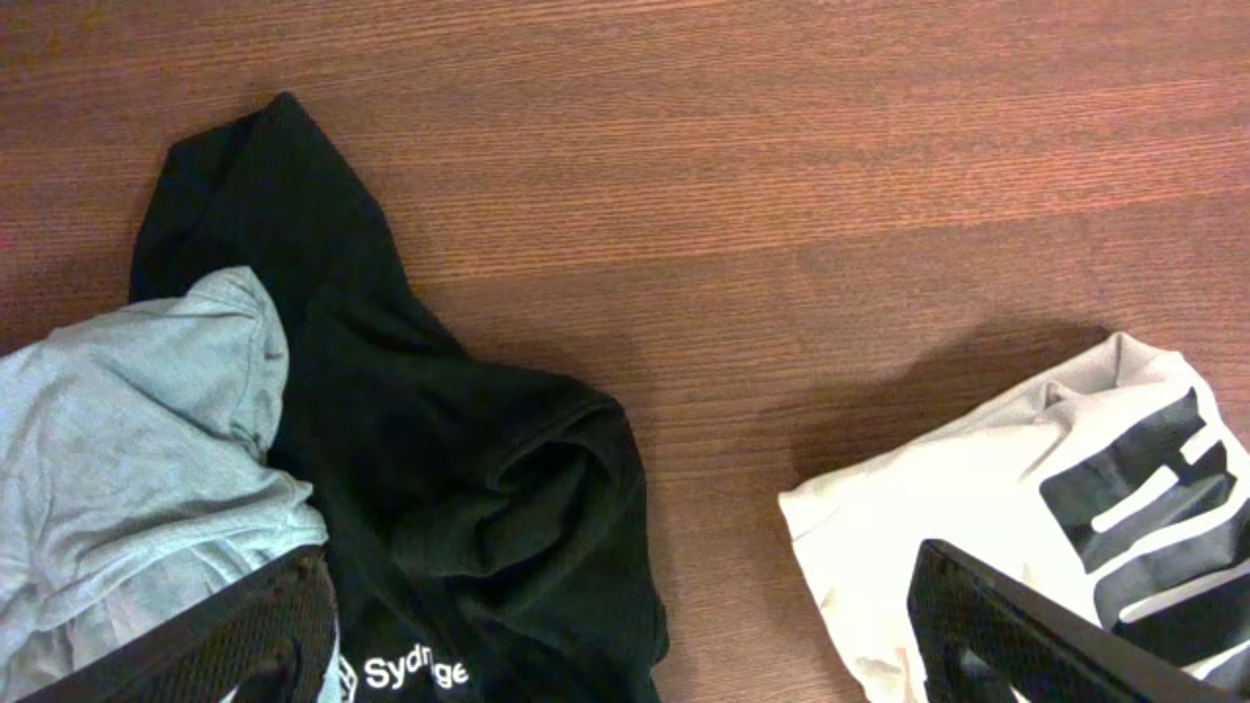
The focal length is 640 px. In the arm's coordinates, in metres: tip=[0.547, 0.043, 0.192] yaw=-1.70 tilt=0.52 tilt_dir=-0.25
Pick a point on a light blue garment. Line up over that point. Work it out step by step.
Light blue garment: pixel (149, 510)
Going straight down, the gripper lands at: (596, 456)
Offset right in the image ≈ -0.169 m
Offset up in the image ≈ -0.020 m
Image right, in the arm's axes = (cos(yaw), sin(yaw)) = (cos(-1.70), sin(-1.70)) = (-0.129, -0.992)
Image up, in the arm's axes = (-sin(yaw), cos(yaw)) = (0.992, -0.129)
Move = offset right × image right + offset up × image up = -0.169 × (-0.129, -0.992) + (-0.020) × (0.992, -0.129) = (0.002, 0.170) m
New position = tip + move = (0.547, 0.043) + (0.002, 0.170) = (0.549, 0.213) m
Distance to move = √(0.002² + 0.170²) = 0.170 m
Lined up to begin with (within 0.02 m)? 0.170 ≥ 0.02, so no
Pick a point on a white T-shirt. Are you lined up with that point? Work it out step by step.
White T-shirt: pixel (1079, 485)
Going straight down, the gripper lands at: (596, 456)
Offset right in the image ≈ 0.198 m
Offset up in the image ≈ -0.011 m
Image right, in the arm's axes = (cos(yaw), sin(yaw)) = (cos(-1.70), sin(-1.70)) = (-0.129, -0.992)
Image up, in the arm's axes = (-sin(yaw), cos(yaw)) = (0.992, -0.129)
Move = offset right × image right + offset up × image up = 0.198 × (-0.129, -0.992) + (-0.011) × (0.992, -0.129) = (-0.036, -0.195) m
New position = tip + move = (0.547, 0.043) + (-0.036, -0.195) = (0.511, -0.152) m
Distance to move = √((-0.036)² + (-0.195)²) = 0.198 m
Lined up (within 0.02 m)? 0.198 ≥ 0.02, so no
